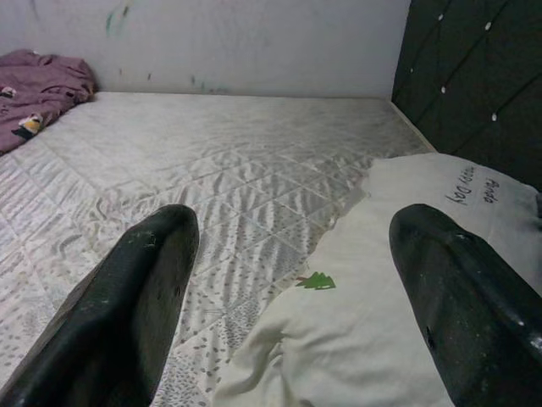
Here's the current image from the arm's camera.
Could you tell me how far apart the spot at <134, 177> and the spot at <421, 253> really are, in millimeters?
881 millimeters
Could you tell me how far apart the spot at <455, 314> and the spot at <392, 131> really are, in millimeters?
1191 millimeters
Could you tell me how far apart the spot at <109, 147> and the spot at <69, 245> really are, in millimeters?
441 millimeters
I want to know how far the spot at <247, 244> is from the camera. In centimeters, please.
67.6 centimeters
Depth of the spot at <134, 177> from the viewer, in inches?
34.4 inches
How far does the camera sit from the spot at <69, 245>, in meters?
0.662 meters
